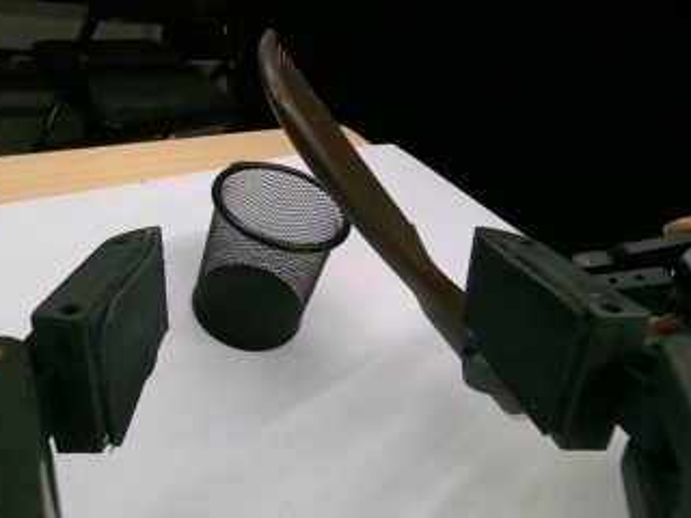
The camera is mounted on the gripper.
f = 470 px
- real length of the cup?
- Somewhere around 129 millimetres.
- From this photo, how wide is the cup?
- Around 73 millimetres across.
- Which one is less deep in the scene, the comb or the cup?
- The comb sits closer.
